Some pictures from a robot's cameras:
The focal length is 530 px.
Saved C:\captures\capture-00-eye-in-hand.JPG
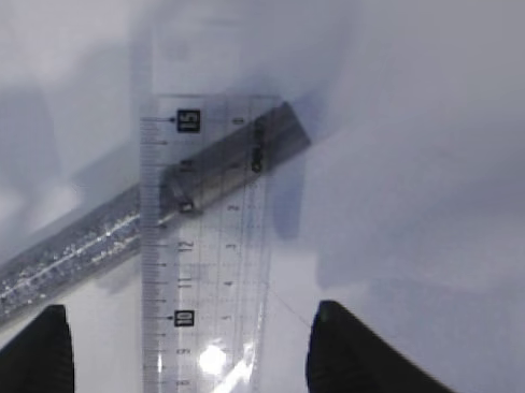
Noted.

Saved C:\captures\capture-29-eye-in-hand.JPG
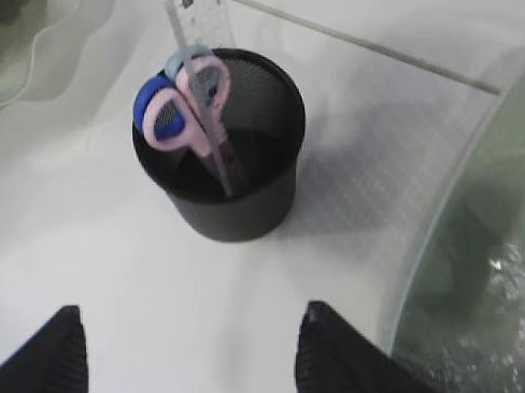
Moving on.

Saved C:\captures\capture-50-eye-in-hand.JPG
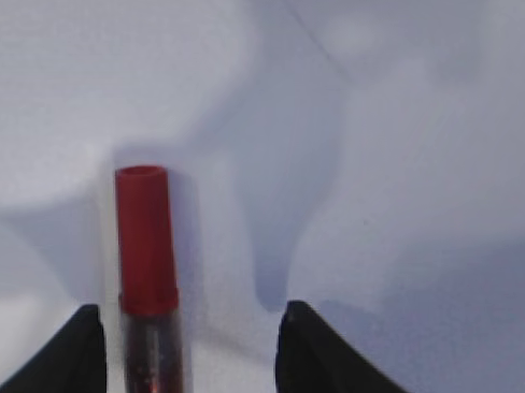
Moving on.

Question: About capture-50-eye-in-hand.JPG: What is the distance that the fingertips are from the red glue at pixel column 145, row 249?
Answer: 1.9 cm

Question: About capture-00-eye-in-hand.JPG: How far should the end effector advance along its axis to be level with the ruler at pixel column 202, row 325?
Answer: 2.2 cm

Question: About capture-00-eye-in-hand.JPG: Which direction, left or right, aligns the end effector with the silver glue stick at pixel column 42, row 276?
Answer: left

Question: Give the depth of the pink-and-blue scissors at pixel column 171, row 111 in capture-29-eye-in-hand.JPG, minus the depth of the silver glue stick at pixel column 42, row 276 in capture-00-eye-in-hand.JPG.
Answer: 11.6 cm

